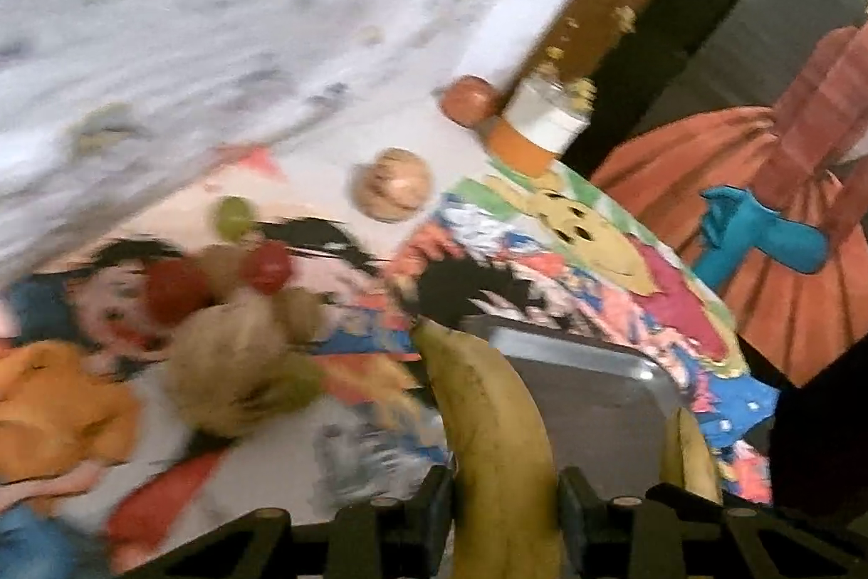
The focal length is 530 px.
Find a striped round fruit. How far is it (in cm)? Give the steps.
Location: (390, 186)
Opposite edges: (358, 210), (427, 164)
Size in pixels = √((427 − 358)² + (210 − 164)²) = 83 px
Actual size ≈ 5.8 cm
Distance = focal length × actual size ÷ size in pixels = 530 × 5.8 ÷ 83 = 37.0 cm
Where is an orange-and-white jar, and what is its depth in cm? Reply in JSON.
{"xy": [536, 122], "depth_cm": 52.3}
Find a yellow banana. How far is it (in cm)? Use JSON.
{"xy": [493, 421], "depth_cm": 14.4}
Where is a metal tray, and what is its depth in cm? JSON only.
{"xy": [600, 379], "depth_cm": 38.4}
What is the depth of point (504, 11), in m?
0.549
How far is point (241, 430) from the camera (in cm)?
18.8
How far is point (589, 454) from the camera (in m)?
0.324
